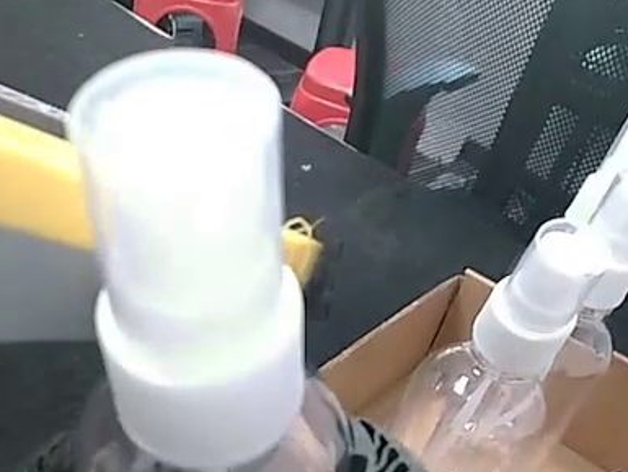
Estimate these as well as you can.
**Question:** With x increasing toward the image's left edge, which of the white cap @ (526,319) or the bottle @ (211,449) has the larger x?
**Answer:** the bottle

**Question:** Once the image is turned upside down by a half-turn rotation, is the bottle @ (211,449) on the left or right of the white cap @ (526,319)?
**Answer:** right

